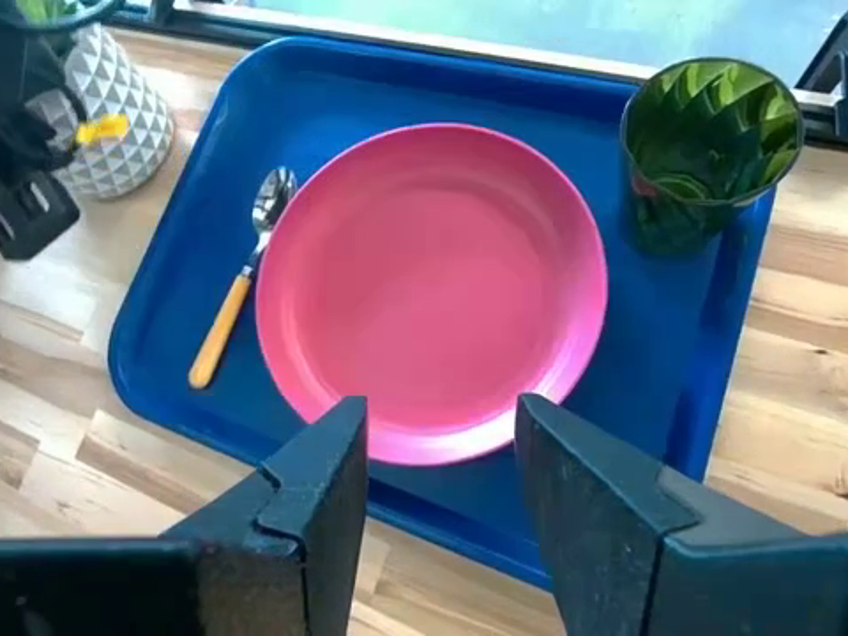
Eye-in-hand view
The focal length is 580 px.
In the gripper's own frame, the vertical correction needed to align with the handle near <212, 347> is 5.1 inches down.
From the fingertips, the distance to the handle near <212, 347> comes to 15.4 inches.
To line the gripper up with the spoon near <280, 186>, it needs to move 4.2 inches to the left.
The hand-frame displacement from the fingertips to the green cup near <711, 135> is 7.4 inches to the right, 1.5 inches up and 11.2 inches forward.
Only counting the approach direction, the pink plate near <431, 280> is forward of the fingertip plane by 12.7 inches.
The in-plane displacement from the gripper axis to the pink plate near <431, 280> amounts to 0.7 inches to the right and 2.7 inches down.
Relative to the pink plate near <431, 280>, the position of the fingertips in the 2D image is lower.
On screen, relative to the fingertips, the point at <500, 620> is lower.
